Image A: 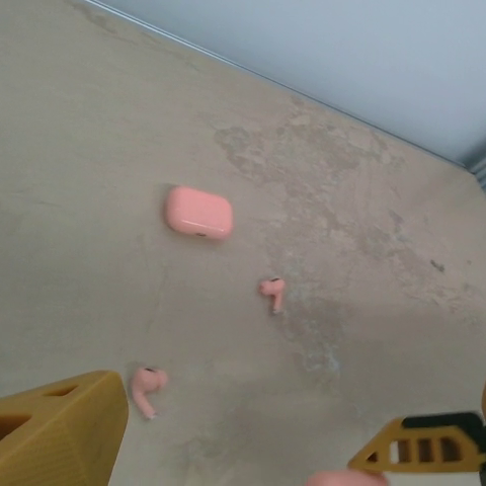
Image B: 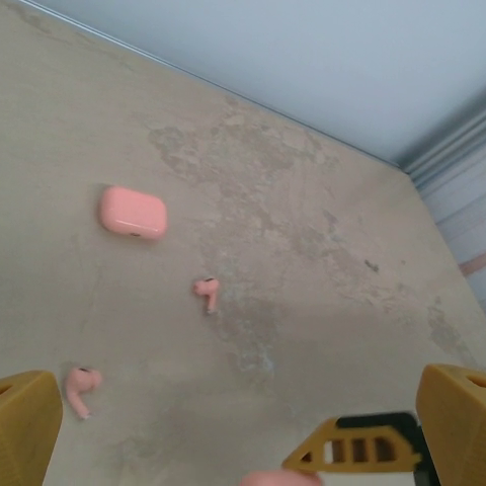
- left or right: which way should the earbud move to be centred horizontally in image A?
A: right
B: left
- A
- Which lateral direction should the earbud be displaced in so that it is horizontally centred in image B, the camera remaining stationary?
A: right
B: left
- A
